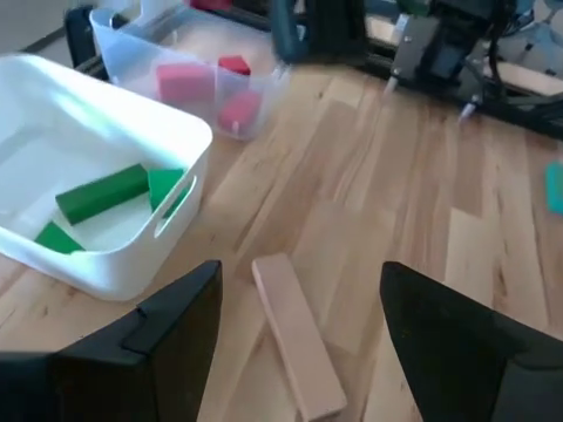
Prompt: Wrist camera view: which way, up or down, to aim the gripper at the tan plank @ (x=294, y=334)?
Response: Down

Prompt: Need depth of the tan plank @ (x=294, y=334) from the camera.
Response: 27 centimeters

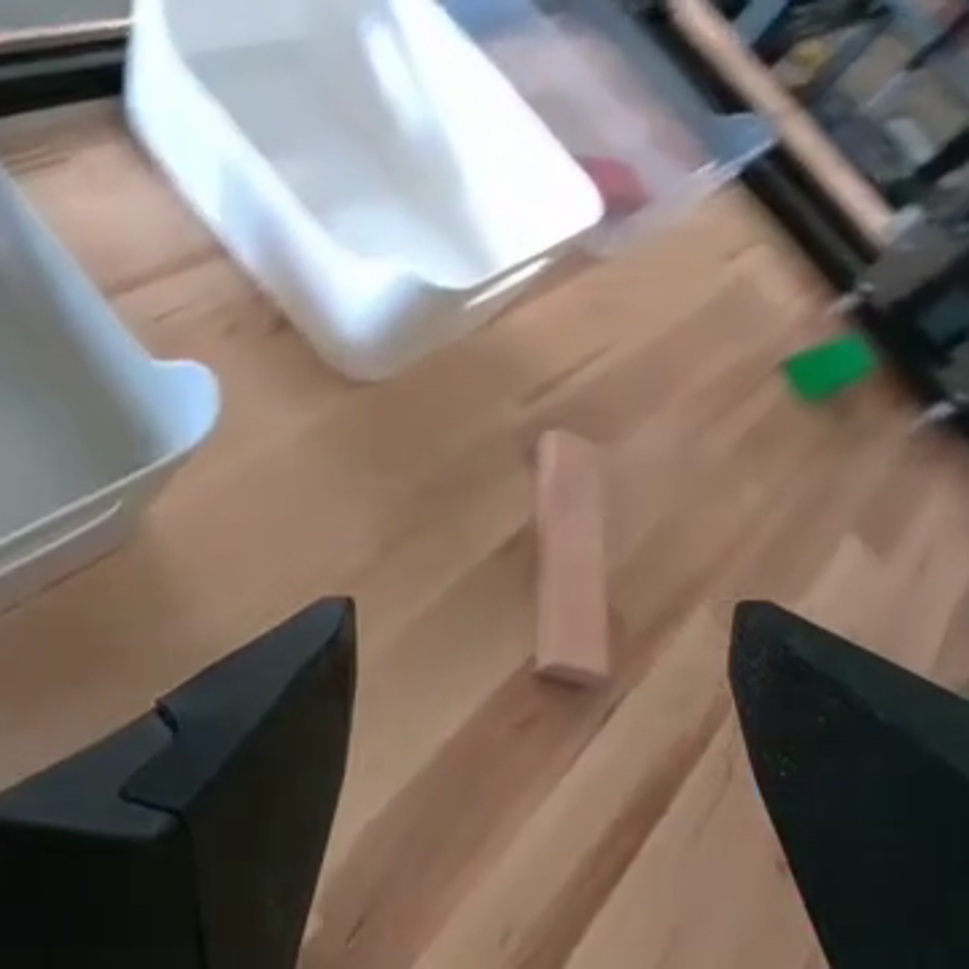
Prompt: Need depth of the tan plank @ (x=571, y=550) from the camera.
Response: 39 centimeters

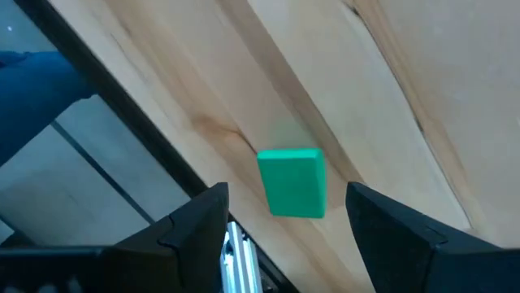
Prompt: Need depth of the small green wooden cube @ (x=292, y=182) from the camera.
Response: 15 centimeters

